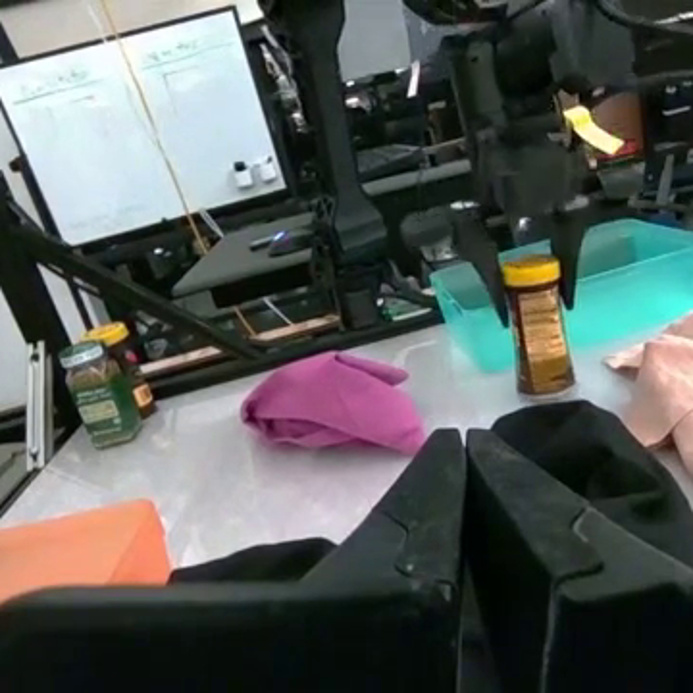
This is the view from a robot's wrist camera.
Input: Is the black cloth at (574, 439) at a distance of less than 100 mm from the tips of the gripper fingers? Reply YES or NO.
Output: NO
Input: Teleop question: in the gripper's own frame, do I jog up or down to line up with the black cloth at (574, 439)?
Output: down
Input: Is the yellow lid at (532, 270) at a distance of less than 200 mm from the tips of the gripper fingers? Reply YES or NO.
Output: NO
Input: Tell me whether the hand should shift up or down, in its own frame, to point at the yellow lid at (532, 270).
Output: down
